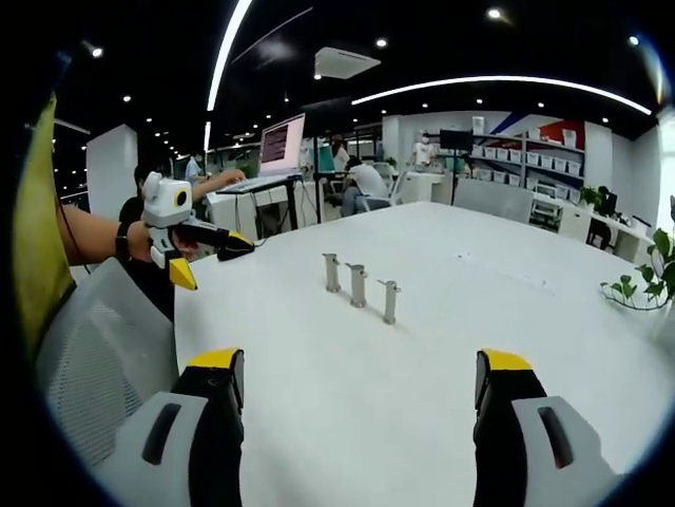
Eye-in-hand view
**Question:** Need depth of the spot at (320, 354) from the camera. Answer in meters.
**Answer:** 0.255

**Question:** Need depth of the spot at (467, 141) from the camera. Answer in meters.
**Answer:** 3.192

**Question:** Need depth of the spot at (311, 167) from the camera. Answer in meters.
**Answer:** 2.338

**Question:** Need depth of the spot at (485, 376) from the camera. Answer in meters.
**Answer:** 0.111

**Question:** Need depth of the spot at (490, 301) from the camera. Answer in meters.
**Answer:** 0.326

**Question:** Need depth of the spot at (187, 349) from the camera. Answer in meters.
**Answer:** 0.239

